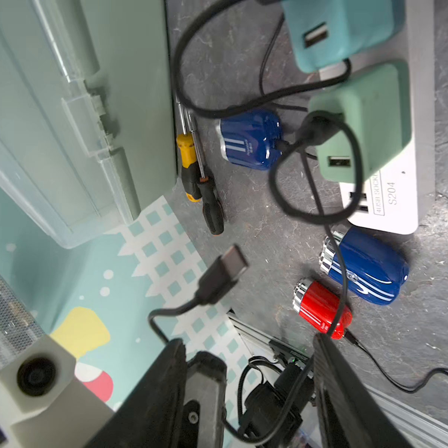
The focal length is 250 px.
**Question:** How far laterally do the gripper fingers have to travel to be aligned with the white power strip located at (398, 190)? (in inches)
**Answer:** right 3.6 inches

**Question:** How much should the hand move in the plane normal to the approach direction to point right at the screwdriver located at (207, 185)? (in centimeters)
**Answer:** left 6.3 centimeters / down 4.0 centimeters

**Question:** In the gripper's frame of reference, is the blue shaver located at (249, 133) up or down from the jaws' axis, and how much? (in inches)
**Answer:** up 2.0 inches

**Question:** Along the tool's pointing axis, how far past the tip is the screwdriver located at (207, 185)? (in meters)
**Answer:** 0.293 meters

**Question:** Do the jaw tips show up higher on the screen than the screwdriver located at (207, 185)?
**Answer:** no

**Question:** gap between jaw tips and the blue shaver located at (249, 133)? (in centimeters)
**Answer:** 18.0 centimeters

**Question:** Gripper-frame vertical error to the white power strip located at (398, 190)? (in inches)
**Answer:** up 1.3 inches

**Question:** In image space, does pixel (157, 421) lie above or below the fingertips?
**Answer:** below

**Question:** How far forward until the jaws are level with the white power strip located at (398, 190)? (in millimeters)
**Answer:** 81 millimeters

